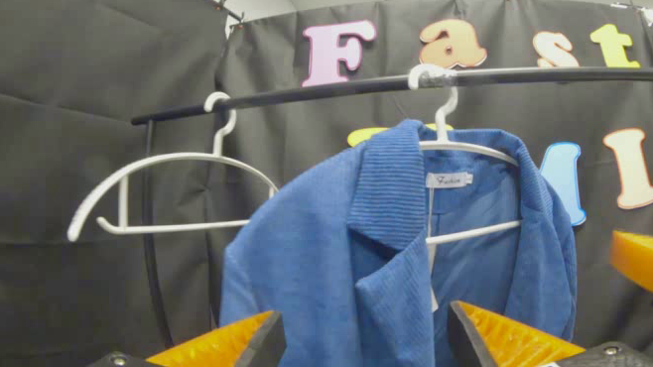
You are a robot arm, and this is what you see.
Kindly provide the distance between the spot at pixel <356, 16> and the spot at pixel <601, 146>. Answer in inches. 42.7in.
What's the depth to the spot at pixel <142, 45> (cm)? 85.9cm.
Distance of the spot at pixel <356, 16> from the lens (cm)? 110.9cm.
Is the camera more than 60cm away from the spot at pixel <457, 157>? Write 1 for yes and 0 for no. 0
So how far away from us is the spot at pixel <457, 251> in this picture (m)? 0.320m.
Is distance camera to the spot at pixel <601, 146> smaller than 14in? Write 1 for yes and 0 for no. 0
